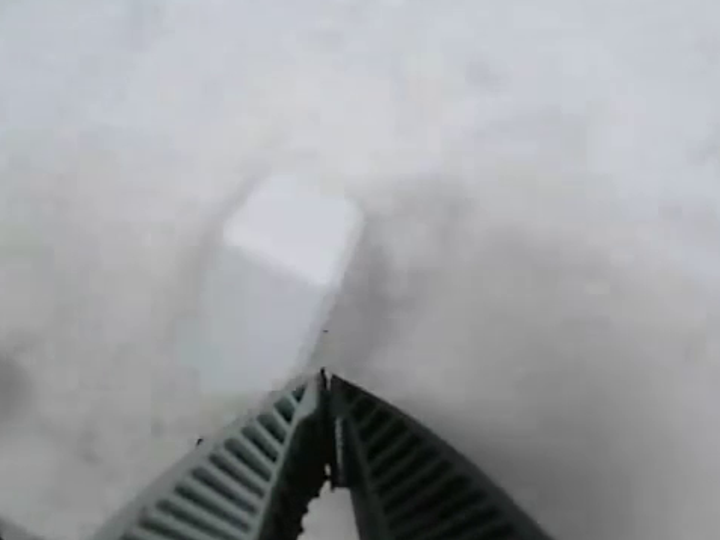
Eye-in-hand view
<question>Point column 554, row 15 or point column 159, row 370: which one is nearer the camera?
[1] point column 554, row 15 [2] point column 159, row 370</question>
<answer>[1]</answer>
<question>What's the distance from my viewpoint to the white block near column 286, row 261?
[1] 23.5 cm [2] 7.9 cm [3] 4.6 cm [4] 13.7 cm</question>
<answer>[4]</answer>
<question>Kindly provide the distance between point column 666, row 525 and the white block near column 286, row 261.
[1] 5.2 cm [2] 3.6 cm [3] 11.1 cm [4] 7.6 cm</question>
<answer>[3]</answer>
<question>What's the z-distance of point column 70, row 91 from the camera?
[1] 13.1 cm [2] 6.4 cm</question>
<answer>[1]</answer>
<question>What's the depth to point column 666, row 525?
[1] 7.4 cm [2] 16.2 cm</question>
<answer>[2]</answer>
